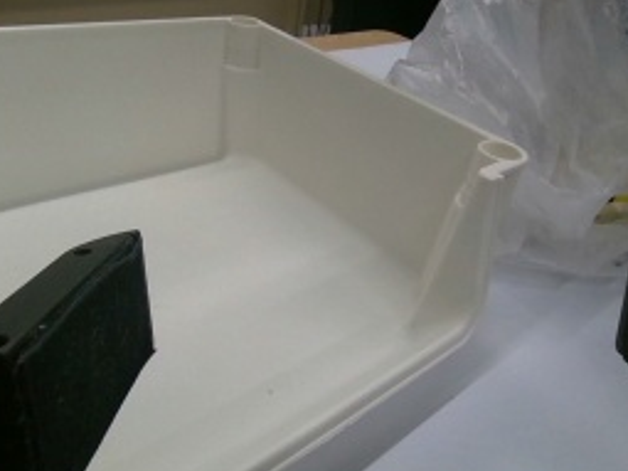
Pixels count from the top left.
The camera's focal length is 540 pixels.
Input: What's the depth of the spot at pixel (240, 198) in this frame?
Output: 30.1 cm
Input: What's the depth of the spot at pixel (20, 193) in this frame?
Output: 26.7 cm
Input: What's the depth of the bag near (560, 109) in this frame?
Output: 25.5 cm
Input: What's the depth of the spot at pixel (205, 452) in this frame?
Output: 17.5 cm
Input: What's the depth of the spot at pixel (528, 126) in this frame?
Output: 26.6 cm
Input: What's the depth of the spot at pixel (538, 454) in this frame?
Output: 18.8 cm
